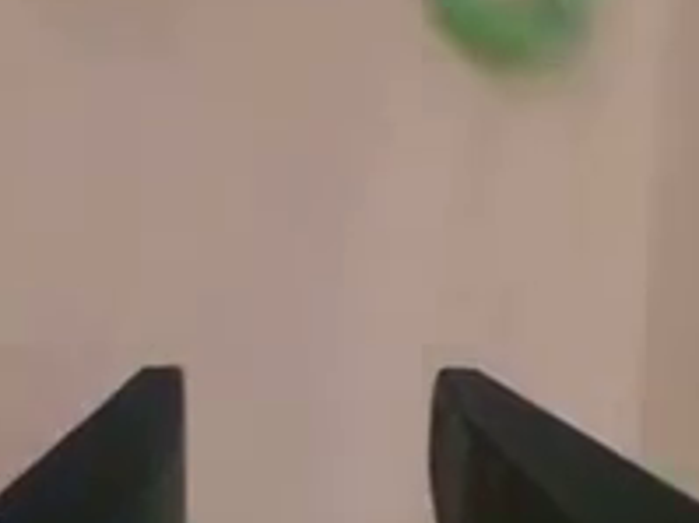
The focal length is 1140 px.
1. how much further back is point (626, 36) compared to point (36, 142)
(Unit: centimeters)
5.4 cm
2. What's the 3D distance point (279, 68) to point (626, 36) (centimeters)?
8.6 cm
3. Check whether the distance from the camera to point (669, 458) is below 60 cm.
yes
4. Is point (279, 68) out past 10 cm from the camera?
yes
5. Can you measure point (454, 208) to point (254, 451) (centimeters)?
6.9 cm
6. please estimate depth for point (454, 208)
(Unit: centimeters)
25.1 cm
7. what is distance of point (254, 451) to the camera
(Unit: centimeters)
22.4 cm
